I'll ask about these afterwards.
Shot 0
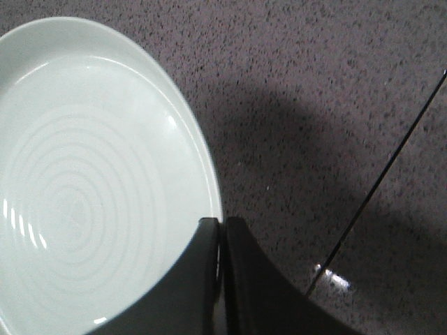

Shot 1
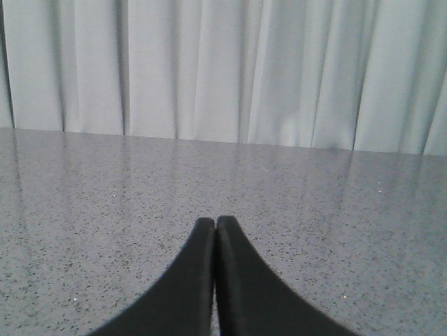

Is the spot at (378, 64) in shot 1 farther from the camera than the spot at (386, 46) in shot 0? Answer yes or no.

yes

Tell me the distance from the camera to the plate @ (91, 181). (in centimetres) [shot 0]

11.5

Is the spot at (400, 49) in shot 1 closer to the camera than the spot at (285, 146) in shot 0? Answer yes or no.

no

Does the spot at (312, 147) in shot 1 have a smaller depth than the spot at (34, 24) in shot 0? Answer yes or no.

no

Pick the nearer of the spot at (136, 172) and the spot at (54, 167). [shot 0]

spot at (136, 172)

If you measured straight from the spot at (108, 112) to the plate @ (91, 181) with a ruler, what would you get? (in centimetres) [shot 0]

5.7

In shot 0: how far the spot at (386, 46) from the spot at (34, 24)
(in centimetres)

21.6

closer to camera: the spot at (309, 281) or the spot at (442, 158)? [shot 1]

spot at (309, 281)

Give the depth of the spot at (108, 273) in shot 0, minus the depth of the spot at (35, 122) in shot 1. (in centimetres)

-67.2

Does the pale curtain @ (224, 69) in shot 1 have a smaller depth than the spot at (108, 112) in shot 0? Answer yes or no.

no

